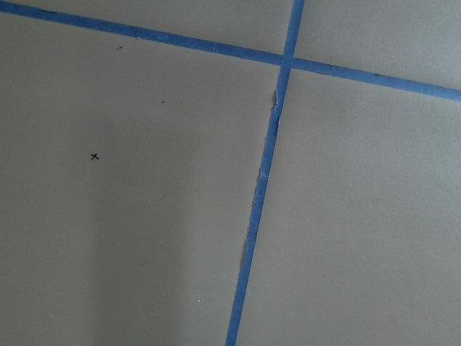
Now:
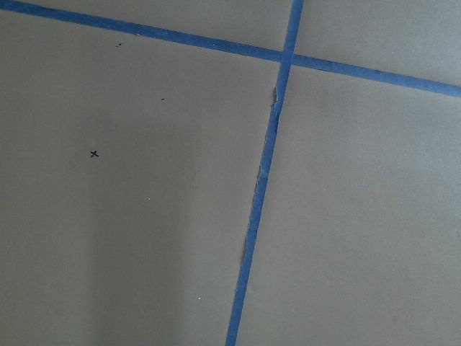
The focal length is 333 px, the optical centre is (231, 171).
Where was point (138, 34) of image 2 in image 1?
[139, 38]
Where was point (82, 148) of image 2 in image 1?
[82, 150]
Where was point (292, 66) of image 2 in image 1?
[292, 70]
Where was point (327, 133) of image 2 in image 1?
[327, 136]
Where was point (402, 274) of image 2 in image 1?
[401, 277]
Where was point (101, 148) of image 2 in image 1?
[102, 150]
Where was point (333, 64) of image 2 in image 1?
[333, 68]
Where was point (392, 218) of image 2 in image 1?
[392, 221]
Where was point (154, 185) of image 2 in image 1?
[154, 188]
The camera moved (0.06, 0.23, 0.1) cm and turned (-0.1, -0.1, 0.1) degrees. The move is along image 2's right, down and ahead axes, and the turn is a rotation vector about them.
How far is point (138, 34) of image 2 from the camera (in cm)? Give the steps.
Same point in image 1: (139, 38)
Lens distortion: small
Without the rotation = (139, 38) rotated by (0.1, 0.1, -0.1) degrees = (139, 38)
Shift in y = 38 - 34 = 4 px, too small to triangulate
Estimated depth ≈ 31.5 cm
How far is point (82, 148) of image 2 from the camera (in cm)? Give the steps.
Same point in image 1: (82, 150)
Lens distortion: small
Without the rotation = (82, 150) rotated by (0.1, 0.1, -0.1) degrees = (83, 150)
Shift in y = 150 - 148 = 2 px, too small to triangulate
Estimated depth ≈ 32.4 cm
